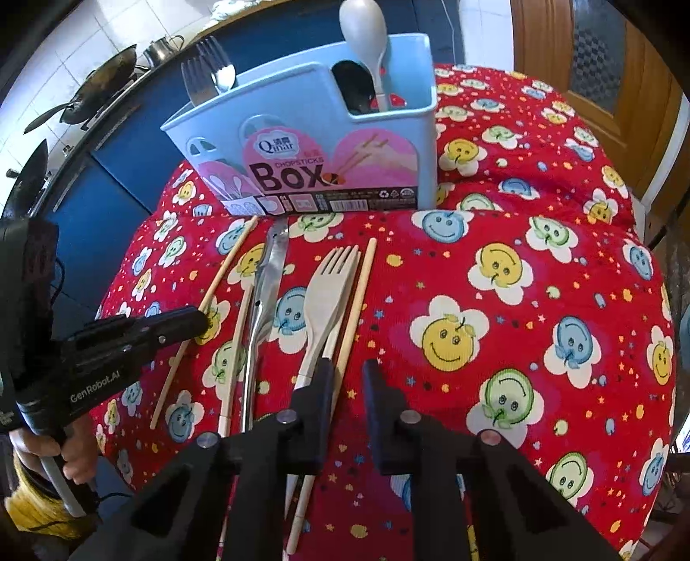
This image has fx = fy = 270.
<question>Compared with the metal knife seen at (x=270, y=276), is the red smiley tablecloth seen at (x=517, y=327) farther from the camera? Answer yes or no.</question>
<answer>No.</answer>
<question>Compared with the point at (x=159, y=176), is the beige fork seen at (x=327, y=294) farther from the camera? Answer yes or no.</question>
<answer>No.</answer>
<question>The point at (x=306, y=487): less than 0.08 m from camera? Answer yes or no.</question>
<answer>No.</answer>
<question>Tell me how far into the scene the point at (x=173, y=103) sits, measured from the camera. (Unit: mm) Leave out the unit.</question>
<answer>417</answer>
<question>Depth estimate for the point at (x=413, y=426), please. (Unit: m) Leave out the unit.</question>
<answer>0.073</answer>
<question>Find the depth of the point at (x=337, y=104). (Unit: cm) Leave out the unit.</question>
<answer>10.7</answer>
